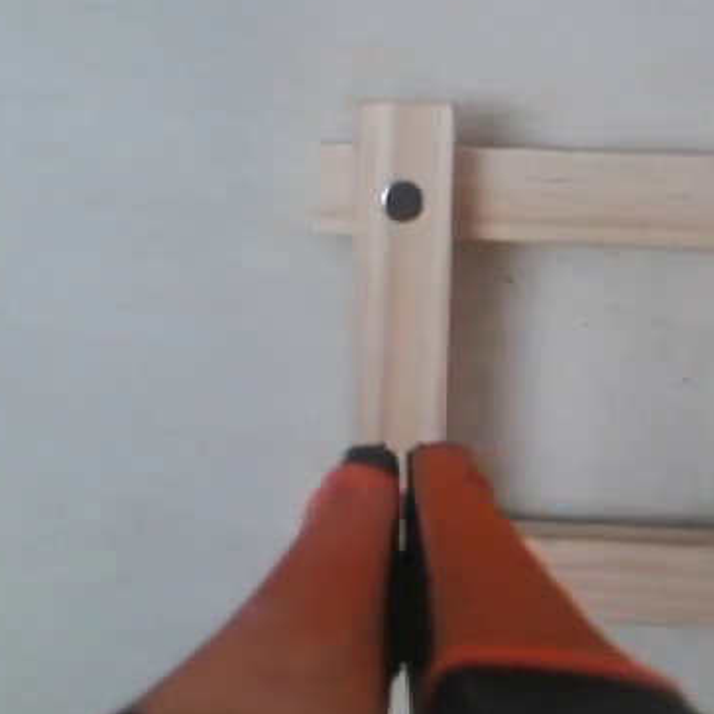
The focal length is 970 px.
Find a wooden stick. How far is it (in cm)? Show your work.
Location: (518, 195)
Opposite edges: (684, 249), (689, 157)
Size in pixels = √((689 - 684)² + (249 - 157)²) = 92 px
Actual size ≈ 1.7 cm
Depth = focal length · actual size / size in pixels = 970 · 1.7 / 92 = 17.9 cm
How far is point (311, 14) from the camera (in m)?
0.188
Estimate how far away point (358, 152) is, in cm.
18.1
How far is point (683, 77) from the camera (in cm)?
19.0
